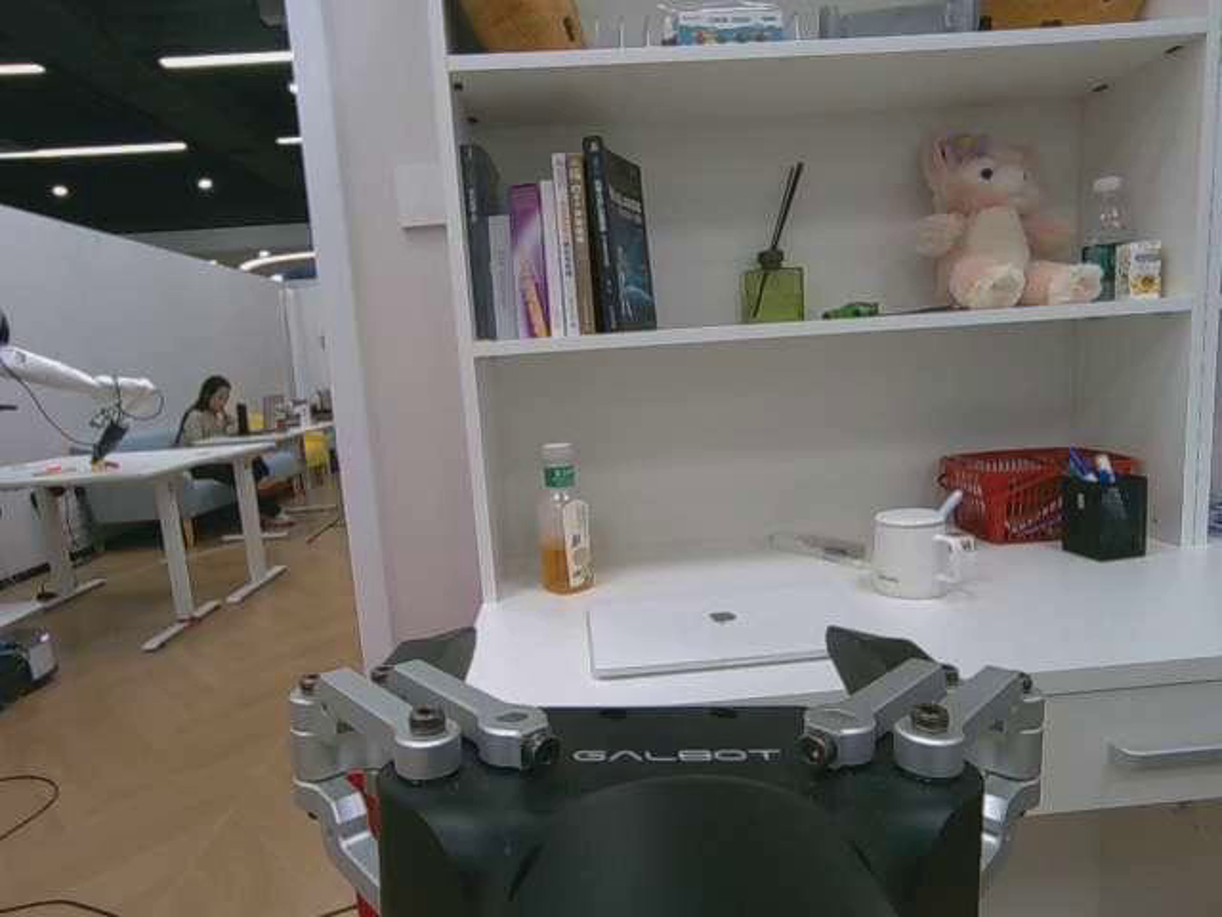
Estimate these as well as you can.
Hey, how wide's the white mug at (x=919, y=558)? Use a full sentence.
The real width of the white mug at (x=919, y=558) is roughly 0.104 m.
